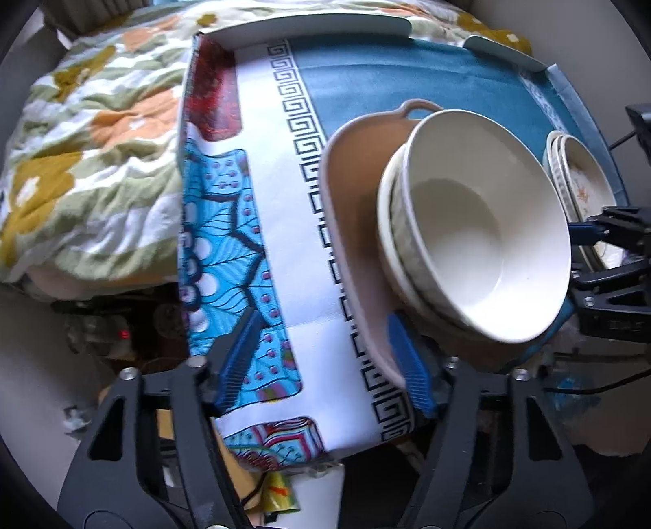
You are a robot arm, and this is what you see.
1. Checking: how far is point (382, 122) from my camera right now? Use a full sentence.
From the look of it, point (382, 122) is 129 mm from the camera.
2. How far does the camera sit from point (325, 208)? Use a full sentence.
The camera's distance to point (325, 208) comes out to 110 mm.
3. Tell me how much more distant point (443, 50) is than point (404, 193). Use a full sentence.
Point (443, 50) is more remote from the camera than point (404, 193) by 159 mm.
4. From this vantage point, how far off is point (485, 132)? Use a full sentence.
In camera coordinates, point (485, 132) has a depth of 113 mm.
